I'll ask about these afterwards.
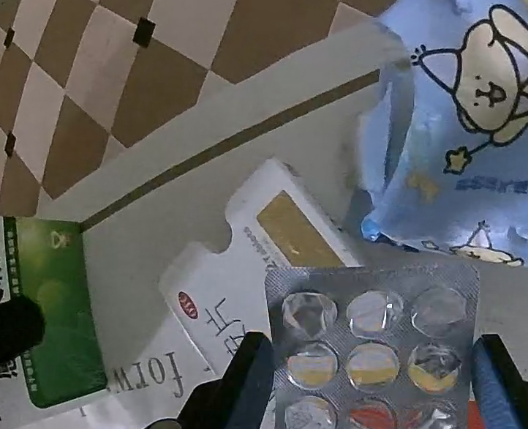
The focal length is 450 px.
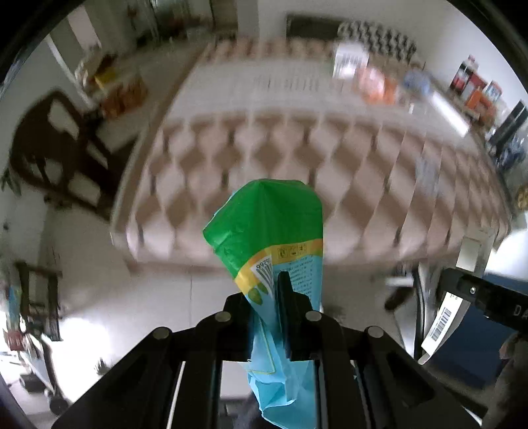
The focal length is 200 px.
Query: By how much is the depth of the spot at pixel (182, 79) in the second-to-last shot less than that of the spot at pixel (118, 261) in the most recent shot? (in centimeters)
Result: 87.2 cm.
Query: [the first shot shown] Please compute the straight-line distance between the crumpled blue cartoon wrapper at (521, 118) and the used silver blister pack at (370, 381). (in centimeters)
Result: 7.9 cm.
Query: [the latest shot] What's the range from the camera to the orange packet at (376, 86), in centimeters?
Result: 34.5 cm.
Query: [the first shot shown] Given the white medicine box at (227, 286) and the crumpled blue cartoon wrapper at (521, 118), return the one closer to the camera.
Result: The crumpled blue cartoon wrapper.
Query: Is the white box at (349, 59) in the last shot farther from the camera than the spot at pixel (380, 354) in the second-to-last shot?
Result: Yes.
